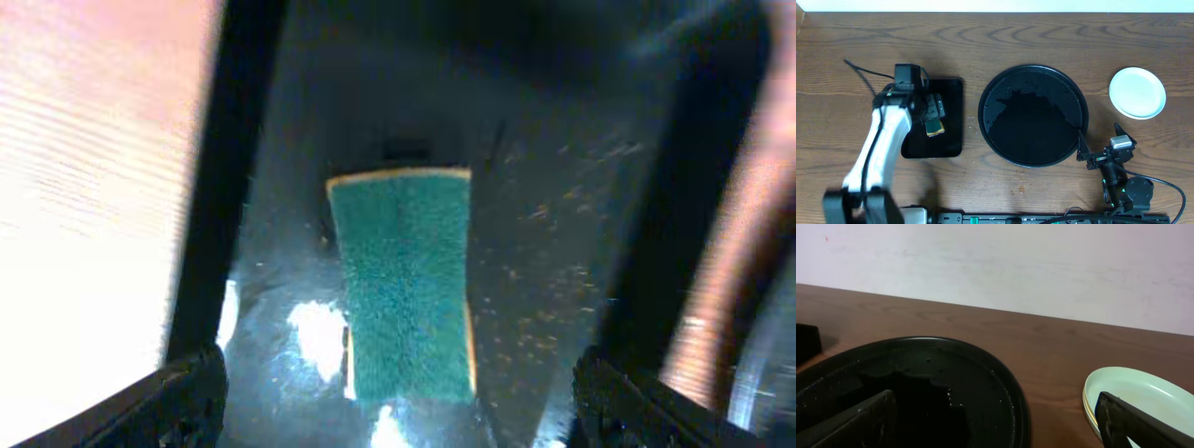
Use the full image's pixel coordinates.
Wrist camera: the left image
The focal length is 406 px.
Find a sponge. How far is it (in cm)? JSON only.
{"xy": [404, 286], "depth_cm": 15.8}
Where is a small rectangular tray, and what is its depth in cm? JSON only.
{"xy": [561, 249], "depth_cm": 18.4}
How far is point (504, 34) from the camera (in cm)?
17.2
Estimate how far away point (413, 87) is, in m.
0.174
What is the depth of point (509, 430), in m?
0.196
